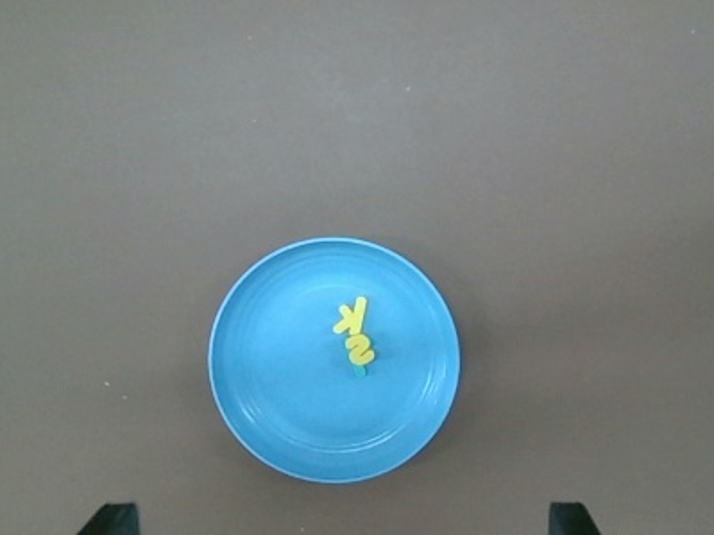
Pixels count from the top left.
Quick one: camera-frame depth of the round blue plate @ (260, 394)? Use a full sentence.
From the lens, the round blue plate @ (260, 394) is about 0.568 m away.
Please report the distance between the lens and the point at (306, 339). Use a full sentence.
As far as I can tell, the point at (306, 339) is 0.568 m from the camera.
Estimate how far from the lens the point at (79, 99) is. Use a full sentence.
The camera depth at the point at (79, 99) is 0.558 m.
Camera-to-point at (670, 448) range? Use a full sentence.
The z-distance from the camera to the point at (670, 448) is 0.576 m.
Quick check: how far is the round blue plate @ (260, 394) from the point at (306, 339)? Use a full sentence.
The actual distance between the round blue plate @ (260, 394) and the point at (306, 339) is close to 0.058 m.
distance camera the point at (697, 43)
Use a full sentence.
Relative to the camera, the point at (697, 43) sits at a depth of 0.544 m.
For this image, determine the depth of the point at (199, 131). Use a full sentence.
The range from the camera to the point at (199, 131) is 0.559 m.
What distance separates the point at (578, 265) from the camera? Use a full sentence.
Measured from the camera, the point at (578, 265) is 0.564 m away.
